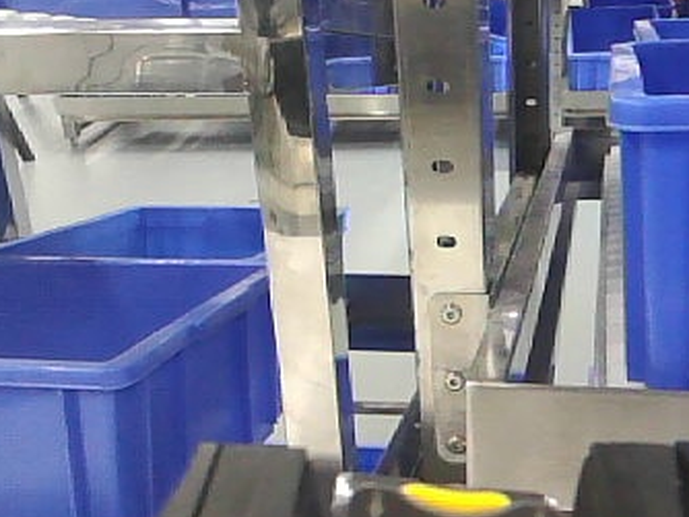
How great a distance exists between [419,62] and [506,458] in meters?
0.23

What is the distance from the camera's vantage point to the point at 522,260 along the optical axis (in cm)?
73.5

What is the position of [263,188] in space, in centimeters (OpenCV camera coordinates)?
(-4.8, -4.2, 61.4)

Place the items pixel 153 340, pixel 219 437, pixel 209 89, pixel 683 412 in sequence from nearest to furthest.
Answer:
pixel 683 412
pixel 209 89
pixel 153 340
pixel 219 437

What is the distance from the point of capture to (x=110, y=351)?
105.9cm

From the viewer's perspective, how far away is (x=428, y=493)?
0.11 meters

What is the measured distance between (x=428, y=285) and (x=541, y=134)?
621 mm

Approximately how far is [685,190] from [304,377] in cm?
28.2

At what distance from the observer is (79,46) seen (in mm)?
609

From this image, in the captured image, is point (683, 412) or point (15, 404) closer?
point (683, 412)

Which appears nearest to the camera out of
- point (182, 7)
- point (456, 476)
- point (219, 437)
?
point (456, 476)

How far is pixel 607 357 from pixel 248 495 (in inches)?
21.44

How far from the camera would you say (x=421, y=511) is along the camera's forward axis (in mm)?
107

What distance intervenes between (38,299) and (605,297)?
60.0 centimetres

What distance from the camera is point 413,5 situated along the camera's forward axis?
1.891 feet

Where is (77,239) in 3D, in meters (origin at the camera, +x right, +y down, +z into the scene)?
(-0.335, -0.023, 1.335)

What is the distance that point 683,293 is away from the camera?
49.7cm

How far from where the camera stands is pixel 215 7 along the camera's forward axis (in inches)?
38.87

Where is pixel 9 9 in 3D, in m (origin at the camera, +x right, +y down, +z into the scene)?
(-0.327, -0.246, 1.046)

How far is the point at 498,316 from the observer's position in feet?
2.05

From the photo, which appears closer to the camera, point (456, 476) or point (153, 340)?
point (456, 476)

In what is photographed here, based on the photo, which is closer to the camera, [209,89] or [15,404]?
[209,89]

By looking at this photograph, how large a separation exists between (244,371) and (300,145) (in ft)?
1.18
